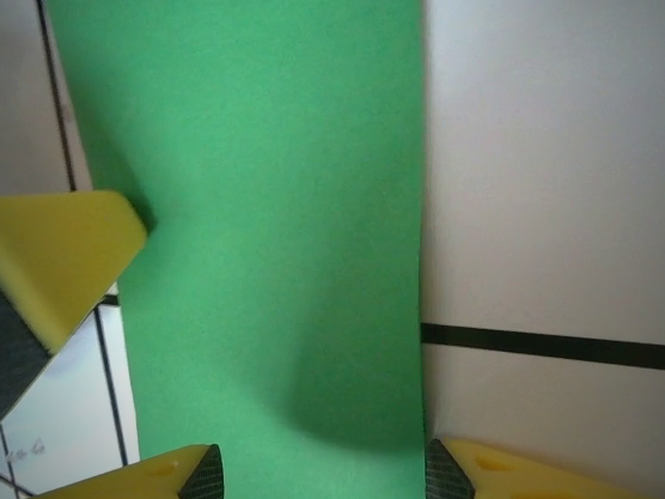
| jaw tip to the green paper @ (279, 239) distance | 48 millimeters. |
